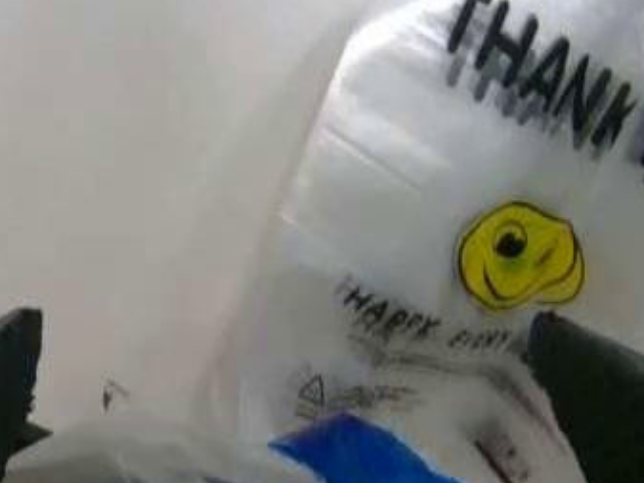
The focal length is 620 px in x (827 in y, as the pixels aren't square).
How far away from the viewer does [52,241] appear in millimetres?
415

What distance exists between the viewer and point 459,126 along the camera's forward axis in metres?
0.370

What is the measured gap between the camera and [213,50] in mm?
377

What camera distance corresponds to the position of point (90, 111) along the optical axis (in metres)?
0.384

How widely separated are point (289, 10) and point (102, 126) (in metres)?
0.129

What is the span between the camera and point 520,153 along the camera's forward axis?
0.380 metres

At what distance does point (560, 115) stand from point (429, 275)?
0.098 m

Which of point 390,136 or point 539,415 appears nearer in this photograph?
point 390,136

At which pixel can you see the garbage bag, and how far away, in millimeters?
[545,247], 415 millimeters

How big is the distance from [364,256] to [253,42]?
4.61 inches

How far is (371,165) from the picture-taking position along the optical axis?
37.2 cm

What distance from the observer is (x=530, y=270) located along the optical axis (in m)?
0.422

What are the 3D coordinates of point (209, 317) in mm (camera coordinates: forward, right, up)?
(442, -81, -41)

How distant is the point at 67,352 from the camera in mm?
448

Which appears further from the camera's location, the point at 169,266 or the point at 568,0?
the point at 169,266

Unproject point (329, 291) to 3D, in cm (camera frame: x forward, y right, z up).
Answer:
(39.4, 0.4, -2.4)

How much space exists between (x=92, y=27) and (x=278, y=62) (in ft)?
0.367
